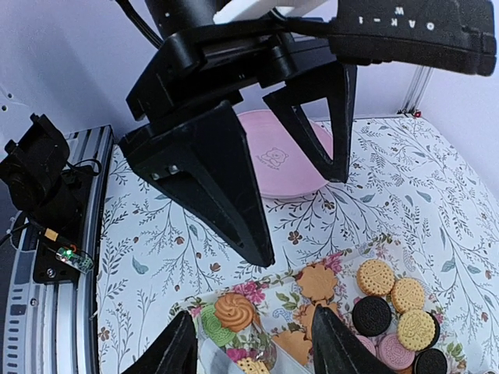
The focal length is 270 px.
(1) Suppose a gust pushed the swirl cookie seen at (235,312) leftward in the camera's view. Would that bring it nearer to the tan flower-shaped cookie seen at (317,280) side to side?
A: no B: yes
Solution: A: no
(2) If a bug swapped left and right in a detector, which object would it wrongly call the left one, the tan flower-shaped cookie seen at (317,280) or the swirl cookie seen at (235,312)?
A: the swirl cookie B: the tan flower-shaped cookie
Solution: B: the tan flower-shaped cookie
